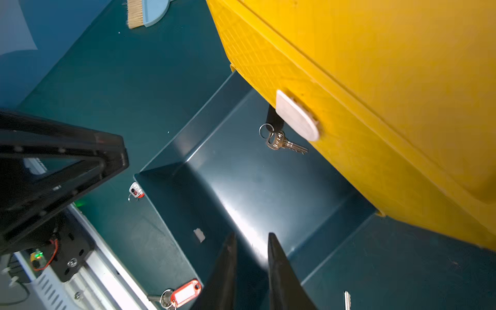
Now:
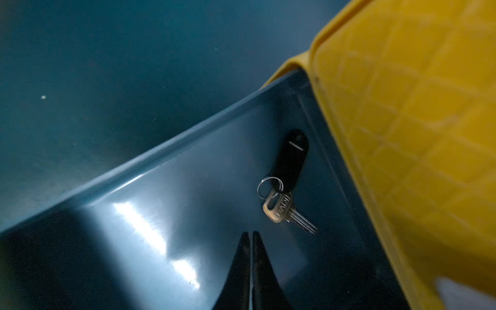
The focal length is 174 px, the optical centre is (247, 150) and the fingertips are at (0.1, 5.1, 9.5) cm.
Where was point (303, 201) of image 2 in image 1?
[290, 134]
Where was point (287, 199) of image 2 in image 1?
[280, 135]
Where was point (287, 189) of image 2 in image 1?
[278, 129]
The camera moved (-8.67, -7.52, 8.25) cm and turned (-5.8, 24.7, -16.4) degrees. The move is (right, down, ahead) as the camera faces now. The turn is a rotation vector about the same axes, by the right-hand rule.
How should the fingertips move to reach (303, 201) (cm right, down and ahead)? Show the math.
Same point in image 1: (290, 134)
Lens distortion: small
Without the rotation = (290, 134) rotated by (5.8, -24.7, 16.4) degrees = (220, 118)
Disparity in x = 220 − 303 = -83 px
Pixels from centre = 220 − 247 = -27 px
Depth = (focal length × move right − pixels from centre × move ahead) ÷ disparity = (174 × (-8.67) − (-27) × 8.25) ÷ (-83) = (-1508.58 − (-222.75)) ÷ (-83) = -1285.83 ÷ (-83) = 15.5 cm
Right of the camera ≈ 5.0 cm
Down from the camera ≈ 4.2 cm
Offset = (right, down, depth) − fingertips = (5.0, 4.2, 15.5) − (0.1, 5.1, 9.5) = (4.9, -0.9, 6.0) cm
Would the fingertips close on that exact spot? no
